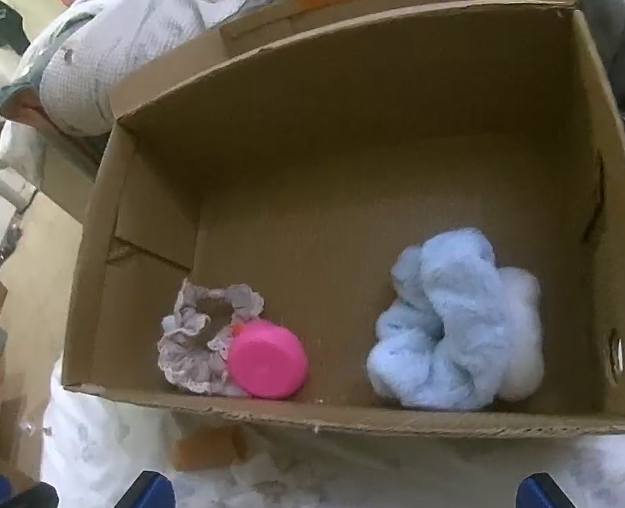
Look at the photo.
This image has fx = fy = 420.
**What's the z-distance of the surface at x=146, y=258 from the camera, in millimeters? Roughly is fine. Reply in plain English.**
It's 280 mm away.

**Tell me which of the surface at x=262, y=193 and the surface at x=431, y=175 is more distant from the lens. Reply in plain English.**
The surface at x=262, y=193.

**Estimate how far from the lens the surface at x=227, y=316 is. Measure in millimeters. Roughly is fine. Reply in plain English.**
It's about 273 mm away.

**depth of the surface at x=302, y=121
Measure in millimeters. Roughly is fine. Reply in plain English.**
Looks like 268 mm.

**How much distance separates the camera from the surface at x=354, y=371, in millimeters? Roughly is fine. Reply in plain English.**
Roughly 230 mm.

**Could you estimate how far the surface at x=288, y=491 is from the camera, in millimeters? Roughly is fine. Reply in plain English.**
That's 204 mm.

